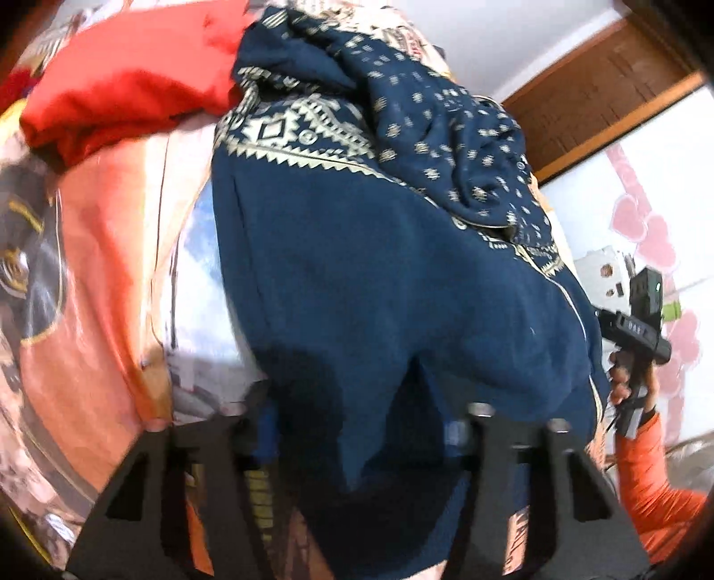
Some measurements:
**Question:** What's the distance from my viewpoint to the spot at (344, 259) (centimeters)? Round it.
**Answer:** 12

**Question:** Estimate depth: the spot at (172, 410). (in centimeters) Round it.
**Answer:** 10

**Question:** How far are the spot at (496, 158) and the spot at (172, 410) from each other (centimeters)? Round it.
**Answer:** 29

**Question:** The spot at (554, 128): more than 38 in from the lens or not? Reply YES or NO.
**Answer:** YES

